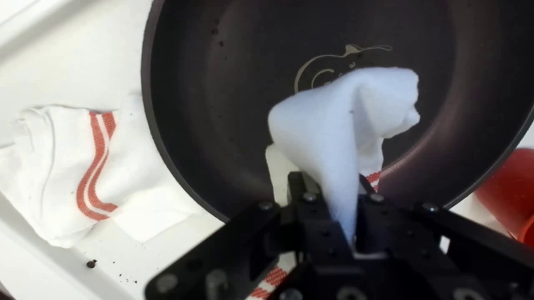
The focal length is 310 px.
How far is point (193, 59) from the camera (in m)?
0.27
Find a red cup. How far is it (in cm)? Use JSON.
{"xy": [506, 192], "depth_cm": 29.8}
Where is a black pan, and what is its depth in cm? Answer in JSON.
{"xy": [225, 108], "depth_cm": 29.8}
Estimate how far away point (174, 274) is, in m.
0.08
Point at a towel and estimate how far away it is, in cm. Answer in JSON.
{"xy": [321, 121], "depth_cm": 12.9}
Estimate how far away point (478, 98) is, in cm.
29.1
